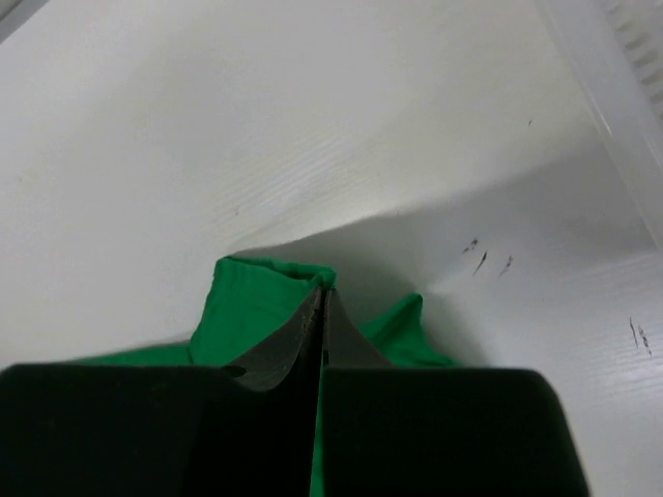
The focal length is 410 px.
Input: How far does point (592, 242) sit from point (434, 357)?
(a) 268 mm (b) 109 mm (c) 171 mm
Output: (b)
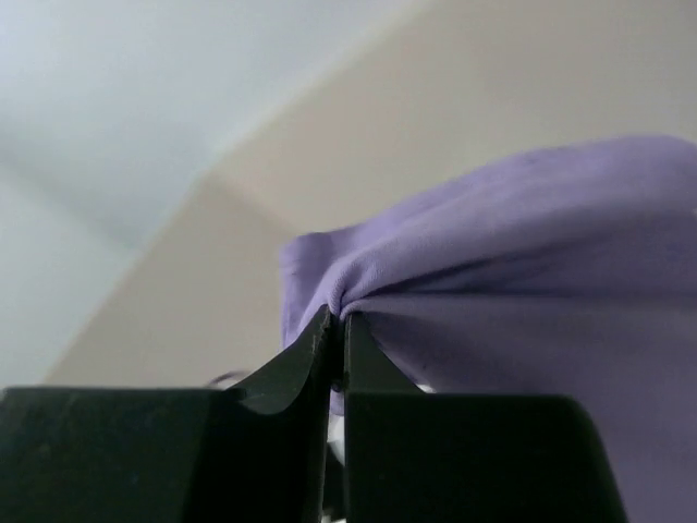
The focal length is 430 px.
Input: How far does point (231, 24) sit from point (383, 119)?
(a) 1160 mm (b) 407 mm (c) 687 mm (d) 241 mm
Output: (d)
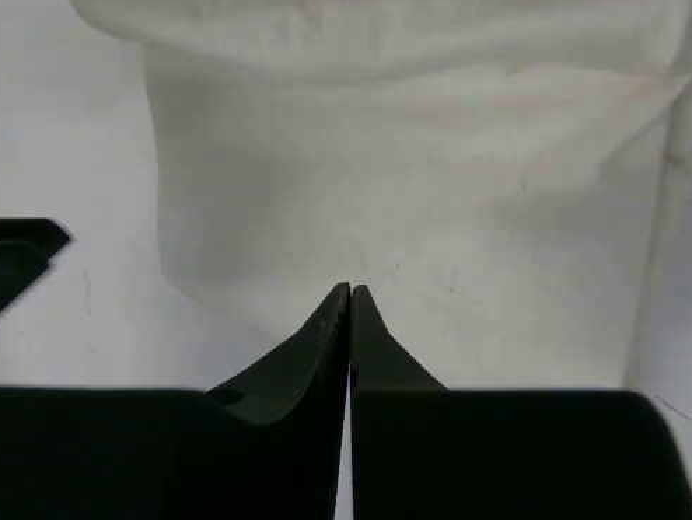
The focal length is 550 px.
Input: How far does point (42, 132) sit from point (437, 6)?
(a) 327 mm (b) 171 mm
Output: (a)
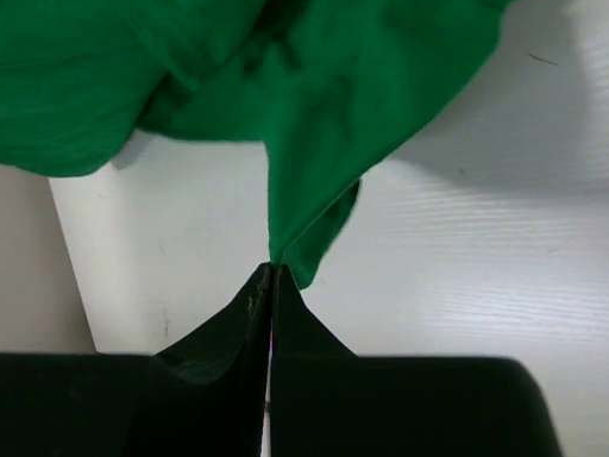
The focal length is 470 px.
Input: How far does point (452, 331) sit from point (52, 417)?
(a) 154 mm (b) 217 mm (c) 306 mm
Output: (c)
